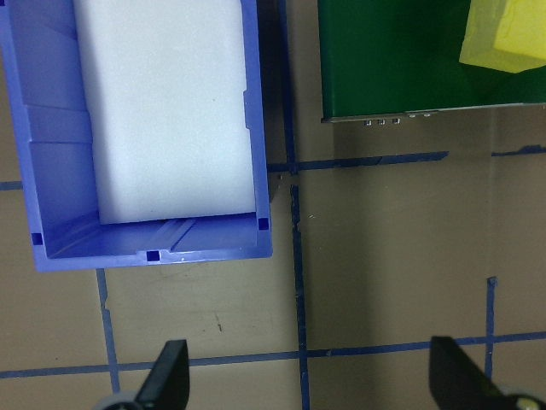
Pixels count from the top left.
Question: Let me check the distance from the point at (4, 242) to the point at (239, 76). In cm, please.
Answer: approx. 34.2 centimetres

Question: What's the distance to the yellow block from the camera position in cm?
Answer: approx. 33.0 centimetres

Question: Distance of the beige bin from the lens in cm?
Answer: I don't see a beige bin.

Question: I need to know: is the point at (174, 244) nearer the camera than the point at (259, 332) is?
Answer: yes

